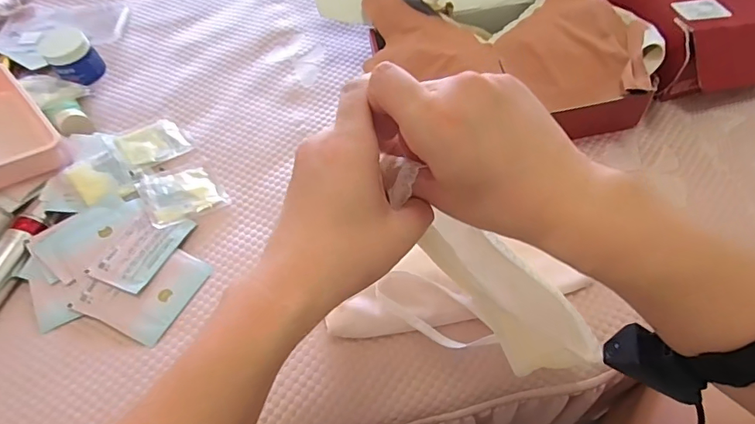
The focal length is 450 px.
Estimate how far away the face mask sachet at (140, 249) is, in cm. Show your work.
Edges: (186, 220), (120, 291)
Actual size ≈ 12.1 cm
Size in the image = √((186 − 120)² + (291 − 220)²) = 97 px
Distance = focal length × actual size / size in the image = 450 × 12.1 / 97 = 56.1 cm
